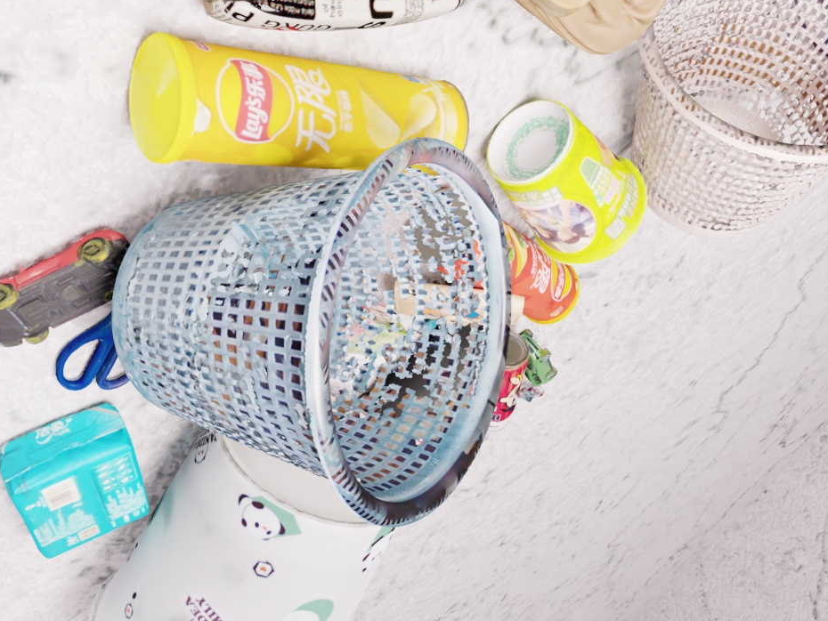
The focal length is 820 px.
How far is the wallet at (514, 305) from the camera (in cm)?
75.0
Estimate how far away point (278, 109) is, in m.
0.49
